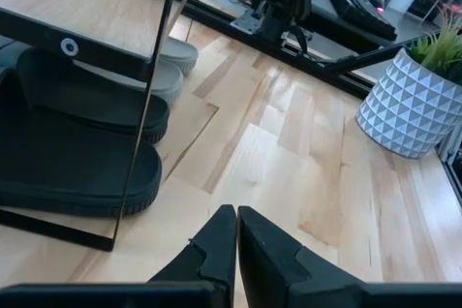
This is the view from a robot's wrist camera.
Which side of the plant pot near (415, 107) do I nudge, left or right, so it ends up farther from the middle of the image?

Left.

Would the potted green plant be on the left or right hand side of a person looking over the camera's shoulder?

Right.

